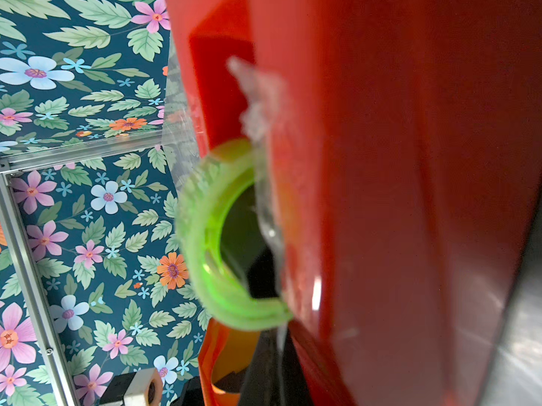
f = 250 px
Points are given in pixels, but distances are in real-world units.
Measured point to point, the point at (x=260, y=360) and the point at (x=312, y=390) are 18 mm apart.
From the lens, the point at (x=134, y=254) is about 752 mm away.
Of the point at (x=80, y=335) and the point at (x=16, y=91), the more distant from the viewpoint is the point at (x=80, y=335).
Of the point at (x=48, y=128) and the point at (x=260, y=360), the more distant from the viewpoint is the point at (x=48, y=128).
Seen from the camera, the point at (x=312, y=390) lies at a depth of 66 mm.
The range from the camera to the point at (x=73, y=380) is 679 mm.
